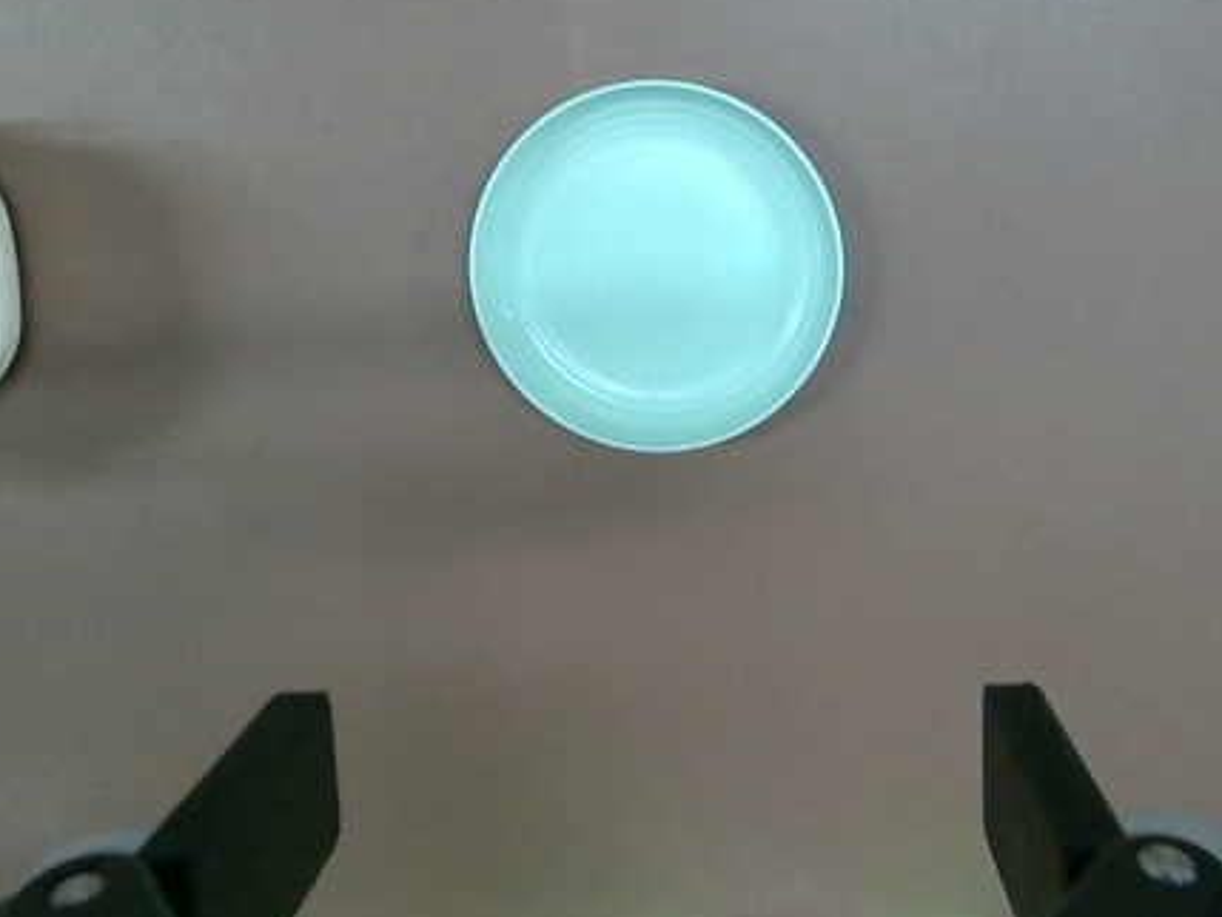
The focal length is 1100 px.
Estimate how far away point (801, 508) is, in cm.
62.5
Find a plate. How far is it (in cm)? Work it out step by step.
Location: (659, 269)
Edge pixels: (471, 266), (841, 266)
Span in the image = 841 - 471 = 370 px
Real span ≈ 19.6 cm
Depth = focal length × real span / span in the image = 1100 × 19.6 / 370 = 58.3 cm
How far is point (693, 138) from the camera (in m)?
0.579
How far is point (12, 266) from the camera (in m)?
0.596
